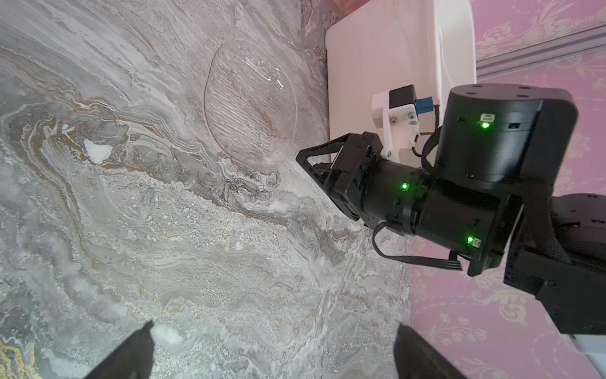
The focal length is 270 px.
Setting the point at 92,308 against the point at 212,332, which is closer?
the point at 92,308

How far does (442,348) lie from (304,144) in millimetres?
657

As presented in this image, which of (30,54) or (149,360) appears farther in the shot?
(30,54)

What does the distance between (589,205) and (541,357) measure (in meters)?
0.611

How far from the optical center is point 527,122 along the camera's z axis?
7.05 inches

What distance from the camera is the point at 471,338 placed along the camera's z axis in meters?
0.706

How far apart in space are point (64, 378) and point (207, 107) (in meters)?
0.263

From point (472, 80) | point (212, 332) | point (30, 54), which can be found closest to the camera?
point (30, 54)

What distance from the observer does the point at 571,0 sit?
1.767ft

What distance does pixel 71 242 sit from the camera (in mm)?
197

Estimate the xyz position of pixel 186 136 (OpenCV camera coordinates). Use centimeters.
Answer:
(-12.7, -5.4, 27.5)

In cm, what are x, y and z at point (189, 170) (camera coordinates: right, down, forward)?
(-12.5, -1.9, 27.7)

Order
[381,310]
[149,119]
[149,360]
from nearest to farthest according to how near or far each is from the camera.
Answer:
[149,360] → [149,119] → [381,310]

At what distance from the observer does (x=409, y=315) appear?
729mm

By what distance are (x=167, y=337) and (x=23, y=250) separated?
14.4 centimetres

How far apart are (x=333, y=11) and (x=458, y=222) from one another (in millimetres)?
438

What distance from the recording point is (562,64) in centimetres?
65.5

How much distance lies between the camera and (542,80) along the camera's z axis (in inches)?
26.52

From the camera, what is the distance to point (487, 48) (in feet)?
2.218

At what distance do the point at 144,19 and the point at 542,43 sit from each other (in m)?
0.804

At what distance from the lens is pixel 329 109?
467 millimetres

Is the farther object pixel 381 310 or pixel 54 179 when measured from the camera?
pixel 381 310

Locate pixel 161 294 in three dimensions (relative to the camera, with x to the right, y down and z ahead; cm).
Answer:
(-14.2, 9.8, 25.2)
